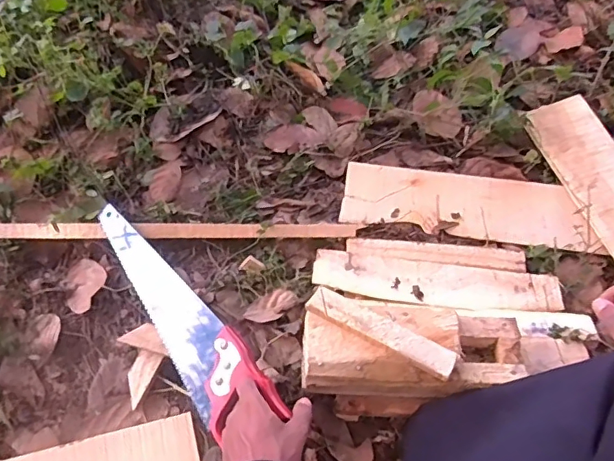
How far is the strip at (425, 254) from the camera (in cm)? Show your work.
Endpoints: (346, 241), (525, 262)
Actual size ≈ 26.7 cm
Size in pixels = sqrt((525 - 346)^2 + (262 - 241)^2) = 180 px
Focal length ≈ 520 px
Depth = focal length * actual size / size in pixels = 520 * 26.7 / 180 = 77.1 cm
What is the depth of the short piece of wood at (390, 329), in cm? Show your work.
Endpoints: (313, 296), (454, 368)
Actual size ≈ 18.5 cm
Size in pixels = sqrt((454 - 313)^2 + (368 - 296)^2) = 158 px
Depth = focal length * actual size / size in pixels = 520 * 18.5 / 158 = 60.9 cm
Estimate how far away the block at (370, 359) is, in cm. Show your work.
Endpoints: (302, 347), (460, 350)
Actual size ≈ 19.2 cm
Size in pixels = sqrt((460 - 302)^2 + (350 - 347)^2) = 158 px
Depth = focal length * actual size / size in pixels = 520 * 19.2 / 158 = 63.2 cm
